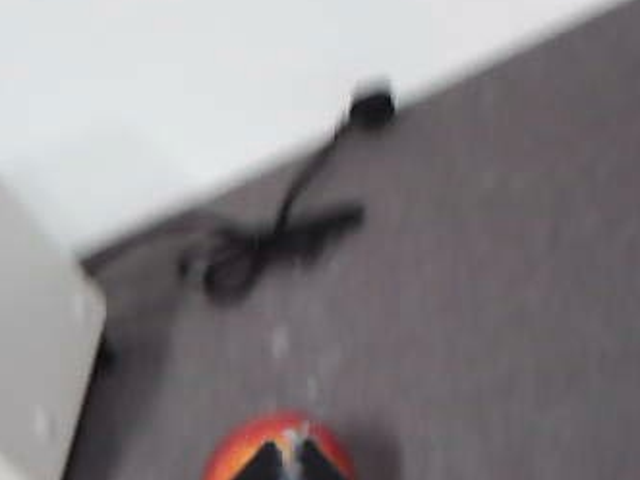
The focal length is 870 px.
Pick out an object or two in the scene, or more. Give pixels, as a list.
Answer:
- apple [240,451]

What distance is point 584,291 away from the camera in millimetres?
477

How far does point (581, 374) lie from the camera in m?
0.433

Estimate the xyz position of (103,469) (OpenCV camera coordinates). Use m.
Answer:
(-0.139, 0.147, 0.547)

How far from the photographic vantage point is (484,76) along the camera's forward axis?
73.6cm

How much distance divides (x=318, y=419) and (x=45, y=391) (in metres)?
0.174

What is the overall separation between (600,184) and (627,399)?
0.178m

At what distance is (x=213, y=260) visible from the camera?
25.78 inches

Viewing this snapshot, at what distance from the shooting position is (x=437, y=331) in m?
0.506

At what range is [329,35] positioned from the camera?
741 millimetres

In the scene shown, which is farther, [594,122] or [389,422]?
[594,122]

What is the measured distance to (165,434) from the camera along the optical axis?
1.799ft

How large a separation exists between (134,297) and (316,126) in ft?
0.730

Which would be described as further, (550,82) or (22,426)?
(550,82)

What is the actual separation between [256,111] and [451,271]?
300 millimetres

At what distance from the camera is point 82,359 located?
589 mm

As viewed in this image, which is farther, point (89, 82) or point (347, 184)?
point (89, 82)

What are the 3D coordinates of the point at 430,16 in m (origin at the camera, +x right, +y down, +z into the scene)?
(0.090, -0.184, 0.736)
